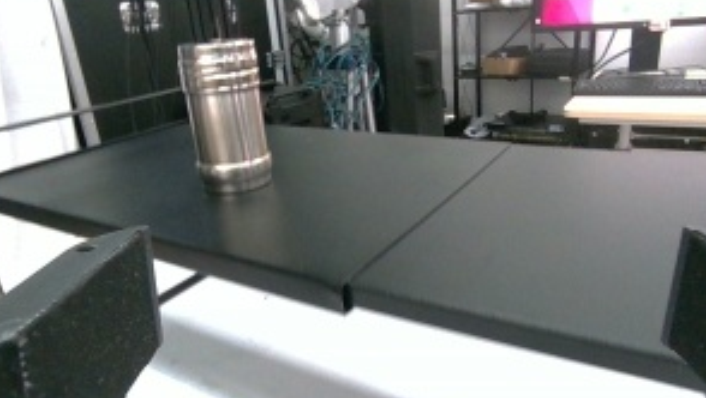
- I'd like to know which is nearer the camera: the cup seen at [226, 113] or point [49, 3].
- The cup seen at [226, 113].
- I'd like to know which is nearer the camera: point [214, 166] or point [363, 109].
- Point [214, 166].
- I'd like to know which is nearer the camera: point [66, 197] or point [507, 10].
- Point [66, 197].
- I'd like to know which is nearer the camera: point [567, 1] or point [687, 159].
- Point [687, 159].
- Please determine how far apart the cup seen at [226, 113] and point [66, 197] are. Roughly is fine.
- 12 cm.
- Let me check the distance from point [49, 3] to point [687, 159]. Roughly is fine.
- 194 cm.
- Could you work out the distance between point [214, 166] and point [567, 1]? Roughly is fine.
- 148 cm.
